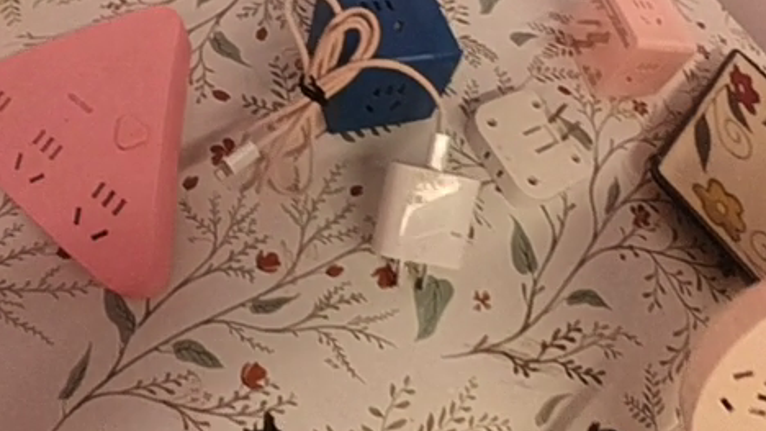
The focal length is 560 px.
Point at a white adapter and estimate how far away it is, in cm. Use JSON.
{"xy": [534, 163], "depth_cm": 30.2}
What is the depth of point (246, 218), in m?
0.255
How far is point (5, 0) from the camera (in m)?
0.265
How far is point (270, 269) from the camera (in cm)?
24.6
